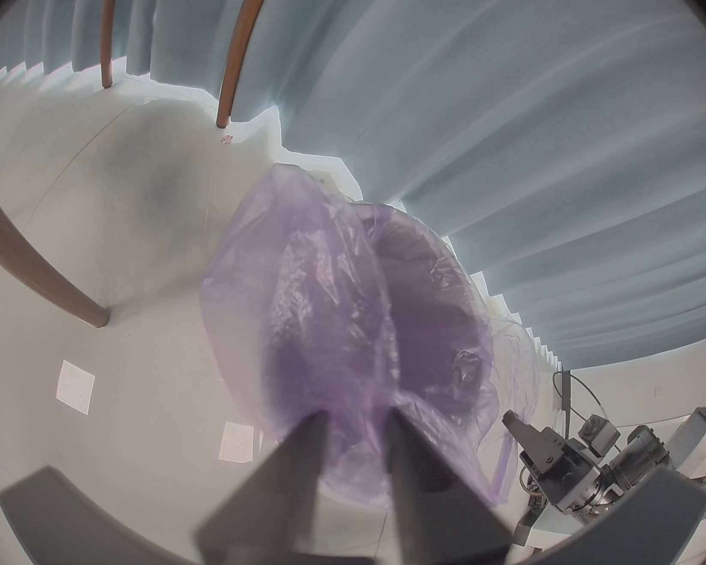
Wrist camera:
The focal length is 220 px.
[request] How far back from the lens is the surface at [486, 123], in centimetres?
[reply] 26 cm
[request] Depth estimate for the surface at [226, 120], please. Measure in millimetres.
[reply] 359 mm
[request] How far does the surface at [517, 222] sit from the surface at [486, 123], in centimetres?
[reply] 34 cm
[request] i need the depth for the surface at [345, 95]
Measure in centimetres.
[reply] 32 cm
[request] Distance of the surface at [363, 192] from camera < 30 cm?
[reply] no
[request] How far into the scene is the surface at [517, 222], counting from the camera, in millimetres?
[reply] 495 mm
